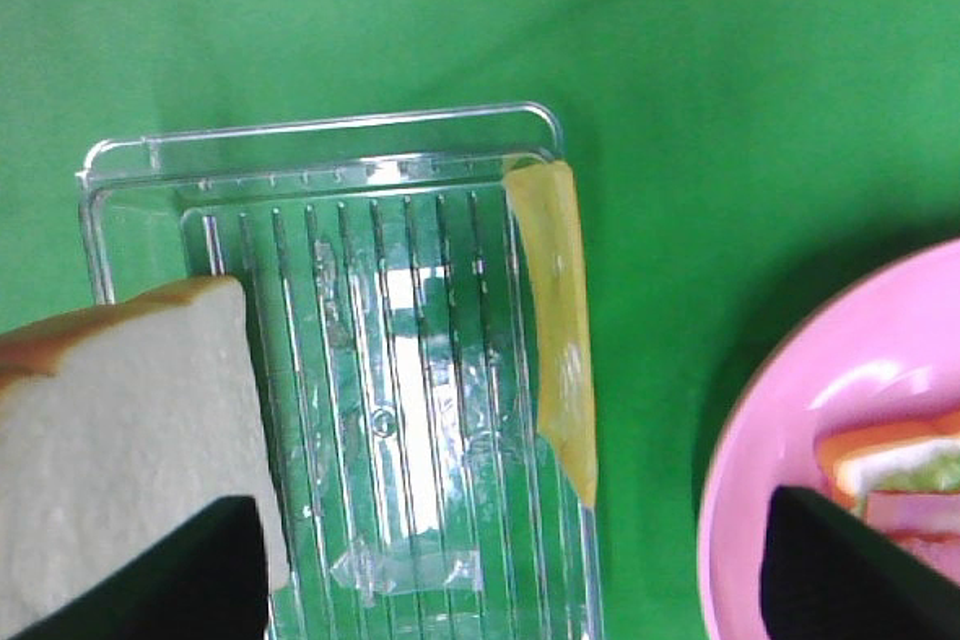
the green cloth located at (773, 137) distance along gripper axis: 17 cm
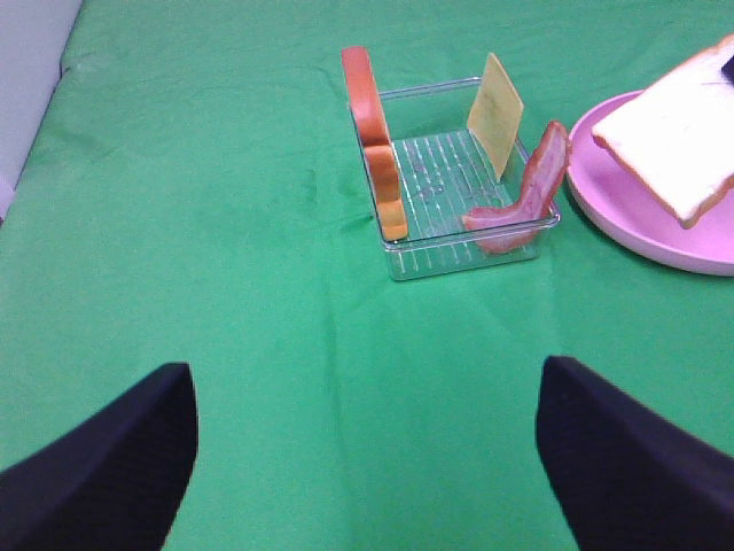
the bacon strip located at (546, 167) distance along gripper axis: 32 cm
